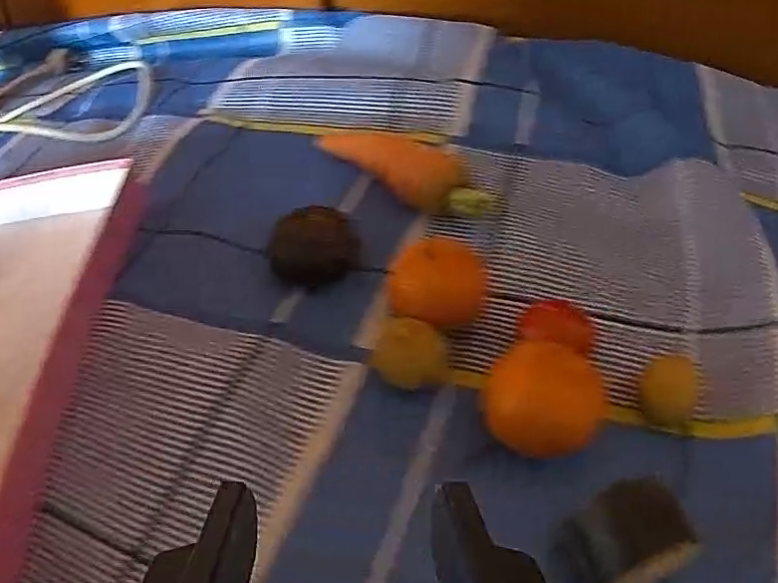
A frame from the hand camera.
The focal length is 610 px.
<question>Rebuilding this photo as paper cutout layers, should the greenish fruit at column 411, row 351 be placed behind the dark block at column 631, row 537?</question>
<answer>Yes</answer>
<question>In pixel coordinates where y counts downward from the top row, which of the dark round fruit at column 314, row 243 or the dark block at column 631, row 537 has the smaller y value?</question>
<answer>The dark round fruit</answer>
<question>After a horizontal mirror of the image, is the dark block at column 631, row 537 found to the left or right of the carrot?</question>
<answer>Left</answer>
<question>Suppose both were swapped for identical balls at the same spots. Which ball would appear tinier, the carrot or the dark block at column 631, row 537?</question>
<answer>The carrot</answer>
